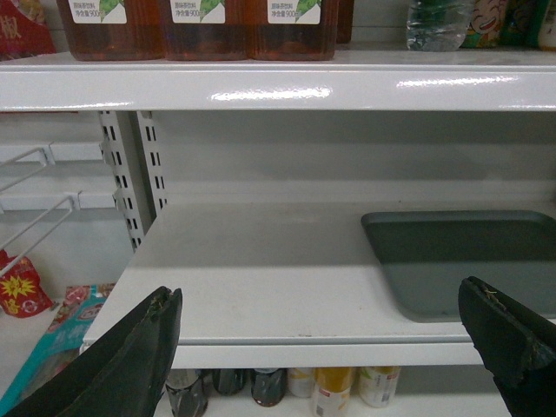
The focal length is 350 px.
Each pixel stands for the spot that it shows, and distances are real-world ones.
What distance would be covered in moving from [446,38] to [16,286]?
2.775 feet

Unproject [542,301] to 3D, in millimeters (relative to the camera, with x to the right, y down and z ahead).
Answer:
(326, 113, 449)

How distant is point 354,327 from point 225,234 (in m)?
0.276

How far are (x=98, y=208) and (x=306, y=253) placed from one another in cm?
41.9

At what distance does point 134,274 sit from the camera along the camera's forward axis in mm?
501

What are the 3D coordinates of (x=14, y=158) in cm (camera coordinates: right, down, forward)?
(-46.8, -9.5, 59.3)

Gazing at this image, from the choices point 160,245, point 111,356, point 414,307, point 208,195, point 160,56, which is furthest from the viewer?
point 208,195

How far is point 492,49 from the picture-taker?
1.385 ft

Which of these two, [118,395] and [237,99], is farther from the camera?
[237,99]

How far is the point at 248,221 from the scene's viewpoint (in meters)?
0.626

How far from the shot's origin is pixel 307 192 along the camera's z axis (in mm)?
683

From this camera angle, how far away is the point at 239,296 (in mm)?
459

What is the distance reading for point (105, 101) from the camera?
0.795 ft

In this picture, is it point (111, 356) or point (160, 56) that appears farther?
point (160, 56)

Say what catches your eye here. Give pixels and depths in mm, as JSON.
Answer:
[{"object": "shelf", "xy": [261, 270], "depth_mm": 508}]

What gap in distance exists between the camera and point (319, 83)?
23.7 centimetres

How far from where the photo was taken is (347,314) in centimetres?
43.0

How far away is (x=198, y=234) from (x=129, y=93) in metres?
0.371
